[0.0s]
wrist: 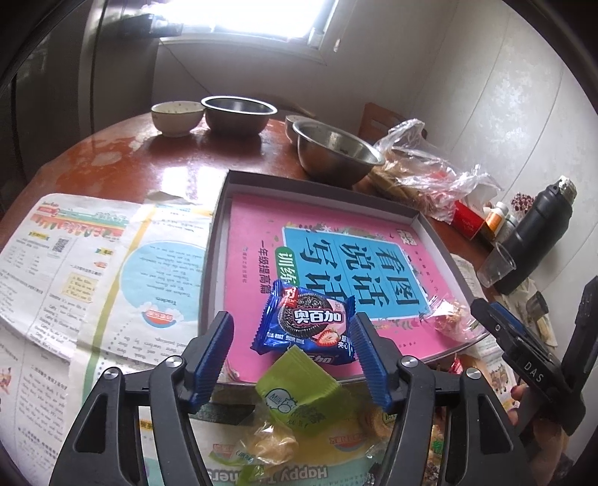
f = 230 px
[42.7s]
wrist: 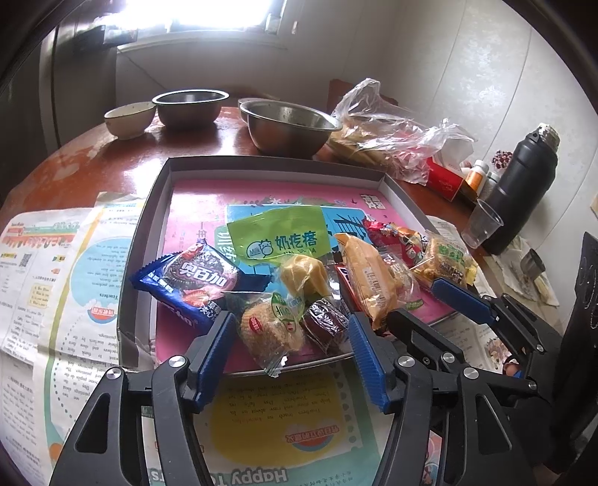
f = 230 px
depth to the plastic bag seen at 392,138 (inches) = 12.5
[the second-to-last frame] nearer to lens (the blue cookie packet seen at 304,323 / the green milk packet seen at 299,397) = green milk packet
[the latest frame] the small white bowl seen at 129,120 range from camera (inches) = 11.0
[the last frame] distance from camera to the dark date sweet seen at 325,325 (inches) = 5.2
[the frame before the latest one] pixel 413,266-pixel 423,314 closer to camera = pixel 423,314
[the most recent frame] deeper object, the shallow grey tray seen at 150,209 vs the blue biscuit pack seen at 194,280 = shallow grey tray
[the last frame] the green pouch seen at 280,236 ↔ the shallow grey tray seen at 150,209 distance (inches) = 4.6
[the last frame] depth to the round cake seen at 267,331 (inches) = 4.5
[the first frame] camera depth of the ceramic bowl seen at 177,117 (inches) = 12.6
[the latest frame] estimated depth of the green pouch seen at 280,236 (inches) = 6.7
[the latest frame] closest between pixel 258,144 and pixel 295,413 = pixel 295,413
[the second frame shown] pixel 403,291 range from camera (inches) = 6.4
